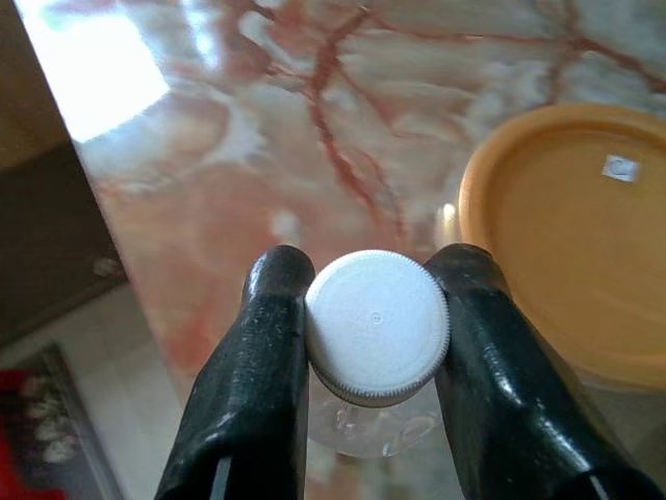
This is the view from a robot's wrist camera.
Q1. Where in the image can you see the white cap? Don't guess: give "absent" if it isn't shown.
A1. (377, 325)

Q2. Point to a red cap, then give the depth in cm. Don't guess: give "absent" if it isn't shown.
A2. absent

